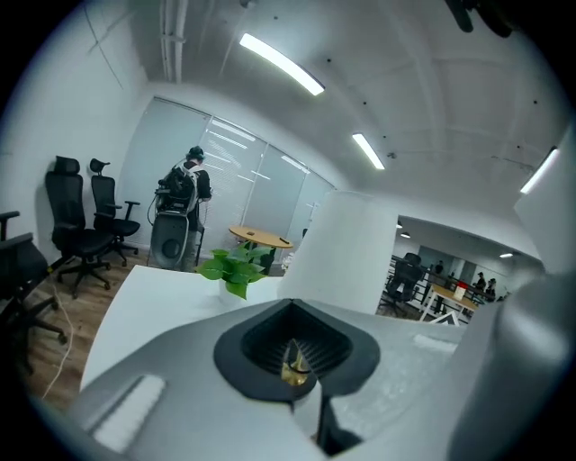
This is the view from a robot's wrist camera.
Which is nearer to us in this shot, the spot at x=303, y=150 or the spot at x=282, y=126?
spot at x=282, y=126
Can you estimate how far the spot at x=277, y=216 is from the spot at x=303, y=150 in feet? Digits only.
5
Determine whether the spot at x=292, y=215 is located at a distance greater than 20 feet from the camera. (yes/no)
No
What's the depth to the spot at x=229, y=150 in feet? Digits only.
6
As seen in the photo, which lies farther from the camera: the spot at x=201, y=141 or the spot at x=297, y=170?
spot at x=297, y=170
